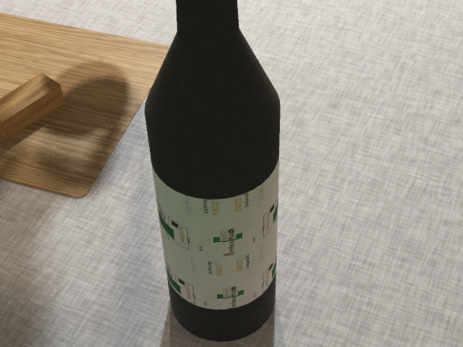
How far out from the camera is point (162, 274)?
0.610 m

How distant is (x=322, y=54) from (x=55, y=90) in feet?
0.824

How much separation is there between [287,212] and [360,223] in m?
0.057

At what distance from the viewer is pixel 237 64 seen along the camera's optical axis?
419mm

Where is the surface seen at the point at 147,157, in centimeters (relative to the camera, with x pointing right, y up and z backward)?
(-7.1, 1.4, -69.3)

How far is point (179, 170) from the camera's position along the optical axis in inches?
17.69

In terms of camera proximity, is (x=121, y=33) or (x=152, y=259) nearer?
(x=152, y=259)

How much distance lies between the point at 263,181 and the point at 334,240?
0.178 metres

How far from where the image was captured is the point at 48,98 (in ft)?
2.370

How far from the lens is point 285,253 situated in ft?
2.034

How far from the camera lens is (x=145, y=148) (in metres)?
0.700

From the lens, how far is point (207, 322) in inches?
21.80

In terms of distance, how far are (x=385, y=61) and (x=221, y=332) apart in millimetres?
336

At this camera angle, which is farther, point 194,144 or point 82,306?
point 82,306

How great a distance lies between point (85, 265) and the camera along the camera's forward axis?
0.617 meters

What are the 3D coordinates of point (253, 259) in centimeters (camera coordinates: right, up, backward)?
(1.4, -5.3, -51.1)

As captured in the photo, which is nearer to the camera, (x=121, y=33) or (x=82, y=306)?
(x=82, y=306)
